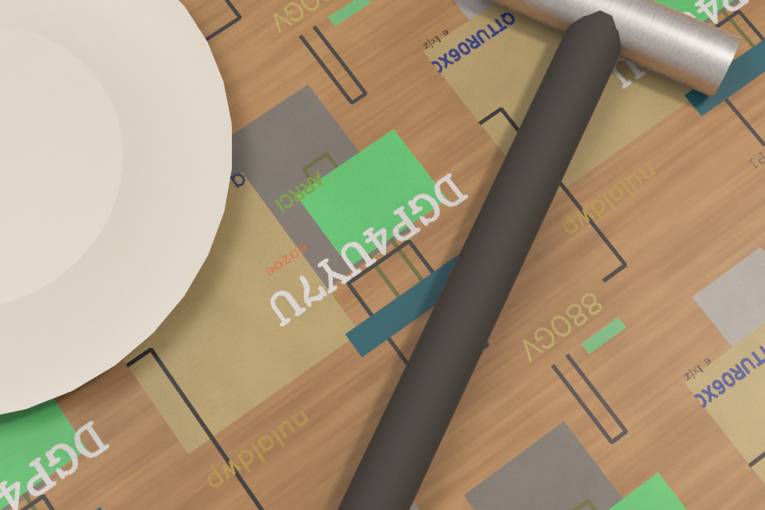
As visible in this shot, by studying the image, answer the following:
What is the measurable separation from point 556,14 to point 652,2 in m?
0.04

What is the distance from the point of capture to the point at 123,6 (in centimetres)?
56.2

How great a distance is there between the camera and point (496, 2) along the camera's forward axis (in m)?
0.57

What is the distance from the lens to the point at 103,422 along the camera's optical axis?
0.53 meters

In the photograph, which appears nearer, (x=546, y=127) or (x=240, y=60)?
(x=546, y=127)

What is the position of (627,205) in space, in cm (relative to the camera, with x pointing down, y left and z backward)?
(-2.1, -10.2, -55.4)

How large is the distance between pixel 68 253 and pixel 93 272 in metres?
0.01

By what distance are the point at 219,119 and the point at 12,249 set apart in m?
0.10

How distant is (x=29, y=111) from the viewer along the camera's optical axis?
0.56 meters

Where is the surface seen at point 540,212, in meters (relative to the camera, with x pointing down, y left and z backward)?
(-0.017, -0.063, -0.532)

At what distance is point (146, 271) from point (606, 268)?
0.617 feet

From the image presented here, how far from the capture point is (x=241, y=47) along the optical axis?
571 millimetres

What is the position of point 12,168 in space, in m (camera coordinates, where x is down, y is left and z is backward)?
(-0.036, 0.154, -0.552)

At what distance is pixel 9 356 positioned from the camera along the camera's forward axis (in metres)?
0.52

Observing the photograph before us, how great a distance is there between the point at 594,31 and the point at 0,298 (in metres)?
0.27

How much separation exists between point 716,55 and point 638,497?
0.598ft

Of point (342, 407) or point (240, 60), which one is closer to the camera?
point (342, 407)

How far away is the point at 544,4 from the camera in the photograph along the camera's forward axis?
554 millimetres

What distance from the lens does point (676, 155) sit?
1.836ft

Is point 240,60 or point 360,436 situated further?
point 240,60

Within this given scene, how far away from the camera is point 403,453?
1.642ft
